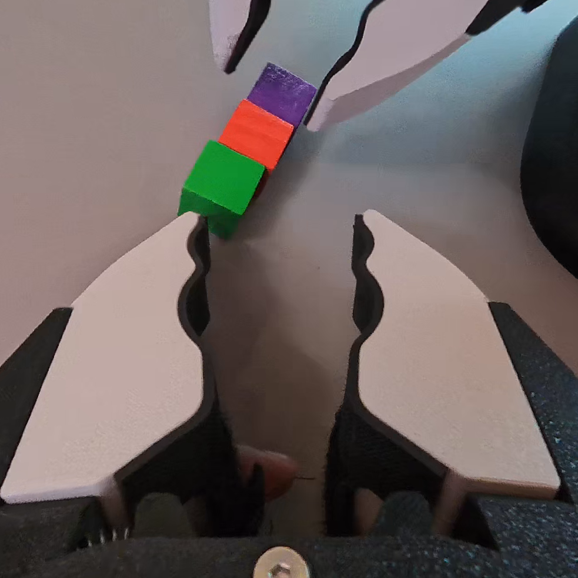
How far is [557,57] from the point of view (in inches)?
9.12

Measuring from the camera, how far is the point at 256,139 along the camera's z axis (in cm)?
15.1

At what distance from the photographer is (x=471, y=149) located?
207 mm

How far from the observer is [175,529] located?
6.0 centimetres

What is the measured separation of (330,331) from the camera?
0.533ft

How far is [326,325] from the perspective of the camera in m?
0.162

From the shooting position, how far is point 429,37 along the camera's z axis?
11.9cm

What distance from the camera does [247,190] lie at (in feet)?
0.472

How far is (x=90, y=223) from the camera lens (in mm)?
148
